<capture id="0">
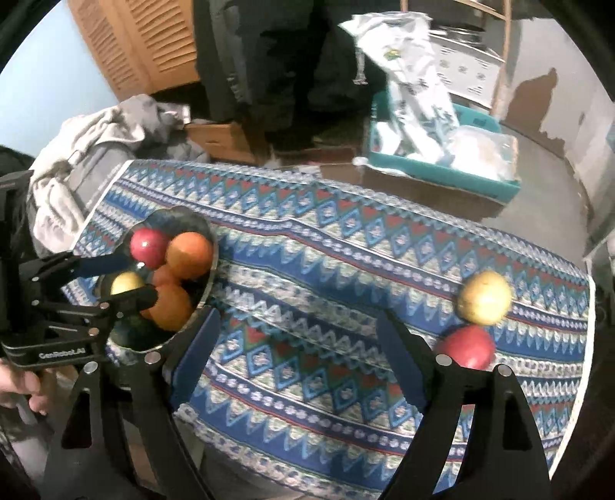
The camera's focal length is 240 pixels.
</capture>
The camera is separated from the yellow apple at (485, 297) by 7.8 inches.
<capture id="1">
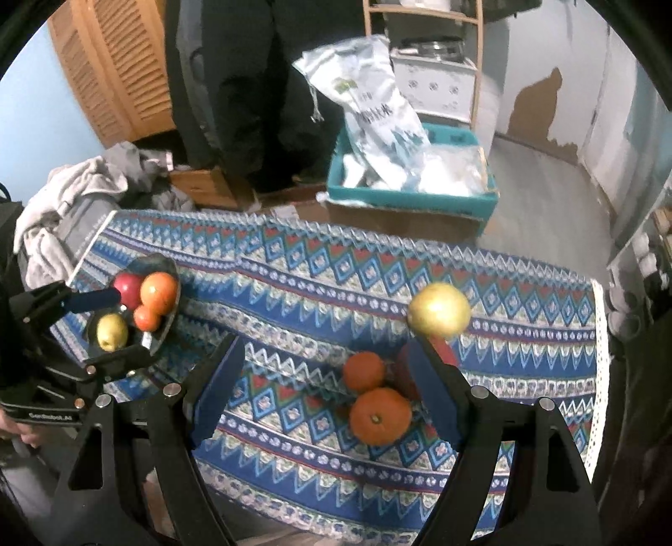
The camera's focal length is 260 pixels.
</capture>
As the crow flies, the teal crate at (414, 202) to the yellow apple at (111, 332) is 23.1 inches.
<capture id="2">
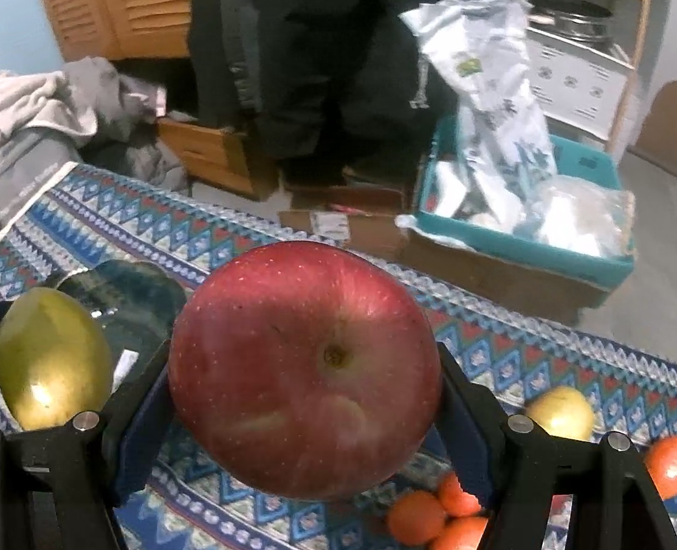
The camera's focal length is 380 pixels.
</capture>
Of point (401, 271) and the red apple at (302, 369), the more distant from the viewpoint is point (401, 271).
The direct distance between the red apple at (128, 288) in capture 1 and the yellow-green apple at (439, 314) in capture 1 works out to 18.3 inches.
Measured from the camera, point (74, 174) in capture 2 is 21.0 inches away.
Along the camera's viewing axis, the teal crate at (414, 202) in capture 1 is 18.1 inches out.
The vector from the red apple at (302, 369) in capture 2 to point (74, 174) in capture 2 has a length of 26.7 inches.
